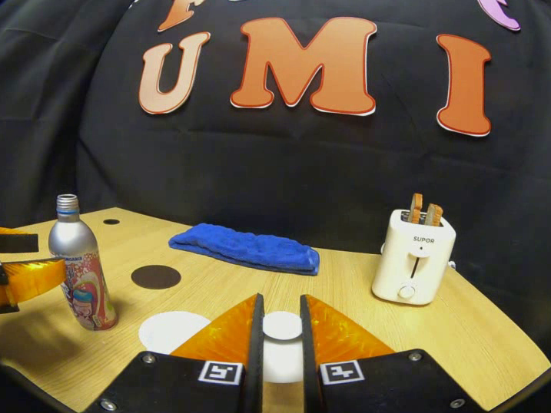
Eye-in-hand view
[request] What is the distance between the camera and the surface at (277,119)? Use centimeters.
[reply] 55.6 cm
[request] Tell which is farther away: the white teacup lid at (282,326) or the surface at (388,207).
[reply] The surface at (388,207)
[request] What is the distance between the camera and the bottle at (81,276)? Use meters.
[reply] 0.195 m
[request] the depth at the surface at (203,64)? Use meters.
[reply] 0.574 m
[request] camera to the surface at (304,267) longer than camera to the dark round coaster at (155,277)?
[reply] Yes
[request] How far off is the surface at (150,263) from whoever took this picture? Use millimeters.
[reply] 449 mm
